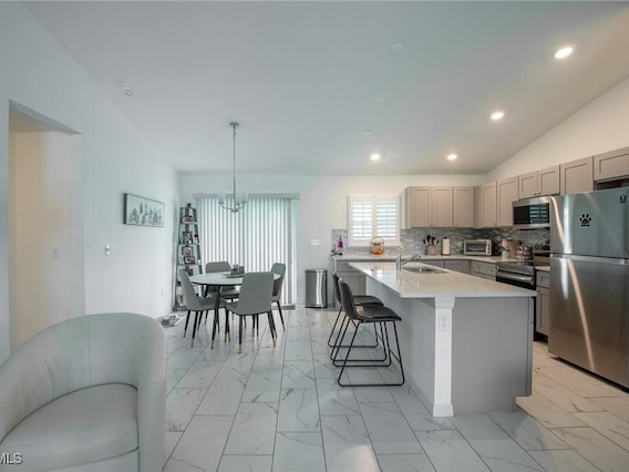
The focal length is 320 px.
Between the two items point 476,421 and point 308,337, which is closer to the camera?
point 476,421

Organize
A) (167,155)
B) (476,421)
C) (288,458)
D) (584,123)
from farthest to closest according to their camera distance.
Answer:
(167,155) → (584,123) → (476,421) → (288,458)

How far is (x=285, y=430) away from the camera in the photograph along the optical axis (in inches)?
80.7

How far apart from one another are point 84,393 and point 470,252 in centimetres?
565

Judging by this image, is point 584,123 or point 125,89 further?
point 584,123

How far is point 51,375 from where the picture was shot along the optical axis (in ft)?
5.18

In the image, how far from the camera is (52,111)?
2.48 m

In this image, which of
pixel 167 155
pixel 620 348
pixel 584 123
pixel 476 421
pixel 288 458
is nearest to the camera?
pixel 288 458

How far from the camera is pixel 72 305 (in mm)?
2818

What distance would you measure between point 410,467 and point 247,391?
1.32m

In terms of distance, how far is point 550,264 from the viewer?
3.39 m

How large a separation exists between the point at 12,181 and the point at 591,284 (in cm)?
529

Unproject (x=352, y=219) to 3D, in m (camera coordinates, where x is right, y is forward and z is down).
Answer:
(0.69, 5.89, -0.29)

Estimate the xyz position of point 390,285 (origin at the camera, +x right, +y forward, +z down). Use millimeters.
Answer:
(568, 2451, 373)

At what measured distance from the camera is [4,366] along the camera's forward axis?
1.41m

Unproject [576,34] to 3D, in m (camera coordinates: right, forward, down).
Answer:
(2.29, 2.92, -1.76)

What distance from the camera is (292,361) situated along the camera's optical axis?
318 centimetres

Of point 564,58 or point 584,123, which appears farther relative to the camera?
point 584,123

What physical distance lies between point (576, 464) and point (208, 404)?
7.43ft

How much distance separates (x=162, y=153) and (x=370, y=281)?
3.60m

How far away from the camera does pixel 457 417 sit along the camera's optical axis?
2.25m

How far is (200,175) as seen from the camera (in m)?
5.73

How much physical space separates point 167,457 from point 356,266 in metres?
2.51
